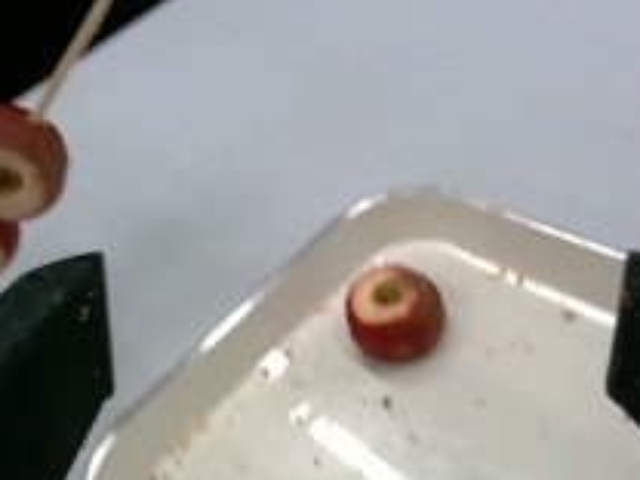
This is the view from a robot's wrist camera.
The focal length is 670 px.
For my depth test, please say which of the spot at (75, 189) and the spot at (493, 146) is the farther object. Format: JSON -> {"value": "spot at (75, 189)"}
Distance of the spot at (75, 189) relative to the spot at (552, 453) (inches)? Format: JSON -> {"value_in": 10.9}
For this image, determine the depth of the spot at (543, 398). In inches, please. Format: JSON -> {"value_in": 6.9}
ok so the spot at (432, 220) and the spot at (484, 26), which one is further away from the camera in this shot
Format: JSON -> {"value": "spot at (484, 26)"}
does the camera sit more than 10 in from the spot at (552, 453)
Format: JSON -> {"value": false}
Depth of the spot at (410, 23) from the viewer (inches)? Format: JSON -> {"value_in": 14.1}
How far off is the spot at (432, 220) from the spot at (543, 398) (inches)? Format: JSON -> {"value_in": 2.9}
